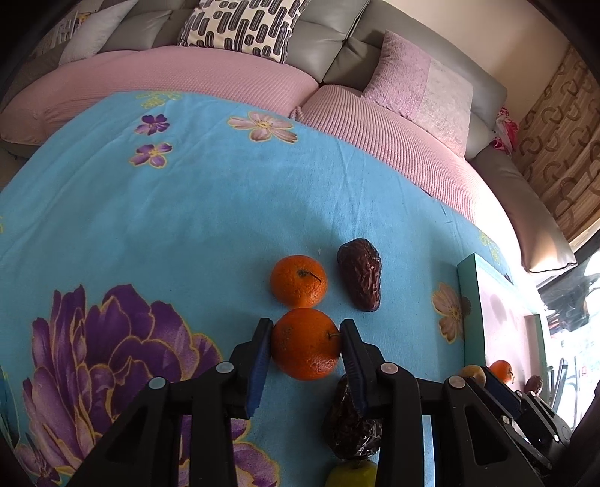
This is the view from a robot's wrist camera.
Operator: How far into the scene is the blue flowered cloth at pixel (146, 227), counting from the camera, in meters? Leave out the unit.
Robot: 0.135
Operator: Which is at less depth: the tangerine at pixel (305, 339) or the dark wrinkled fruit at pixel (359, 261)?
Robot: tangerine
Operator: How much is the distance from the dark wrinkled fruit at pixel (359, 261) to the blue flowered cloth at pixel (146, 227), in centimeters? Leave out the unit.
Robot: 15.5
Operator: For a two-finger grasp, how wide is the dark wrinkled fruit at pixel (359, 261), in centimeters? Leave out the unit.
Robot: 2.9
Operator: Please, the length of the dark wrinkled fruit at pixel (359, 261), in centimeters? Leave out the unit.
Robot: 5.4
